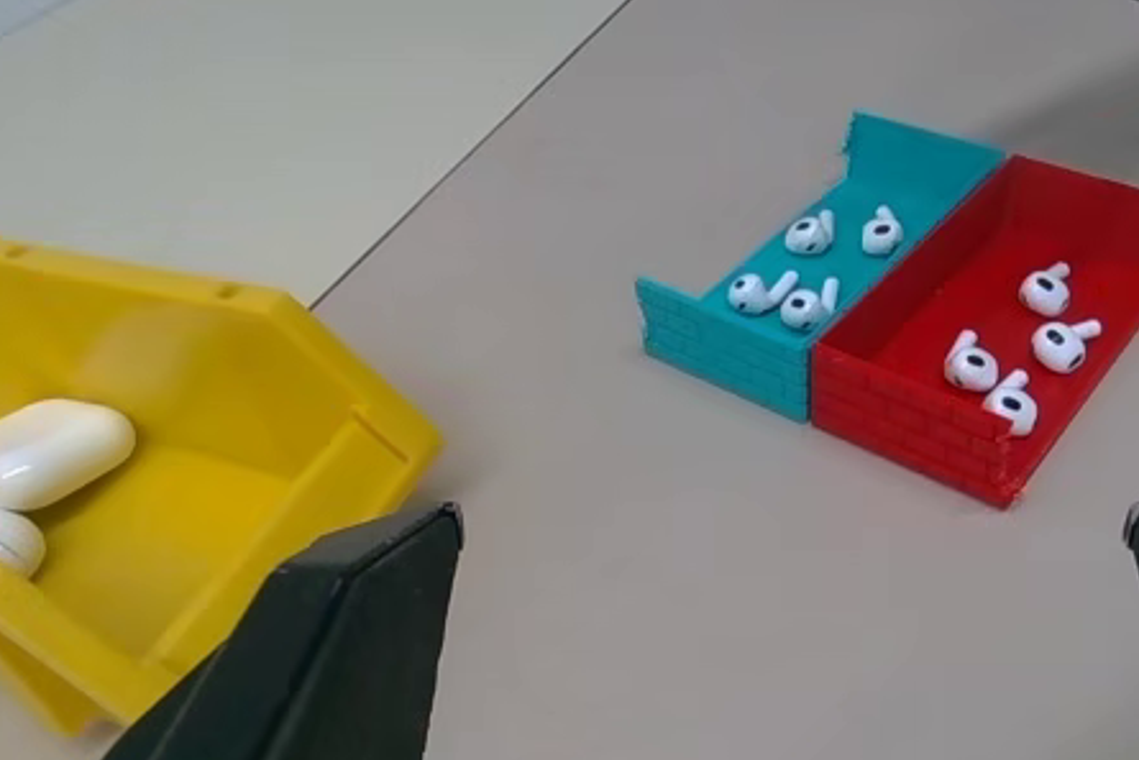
> Sweeping your eyes across from the right edge, would the earbud located at <1060, 344> be seen after or before the midpoint? Format: JSON
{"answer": "before"}
> A card covers exactly one half of the image, right or left. Which half must it be if the yellow bin located at <275, 441> is hidden? Format: JSON
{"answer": "left"}
> Which border of the image, left or right, is nearer to the yellow bin located at <275, 441>? Format: JSON
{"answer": "left"}
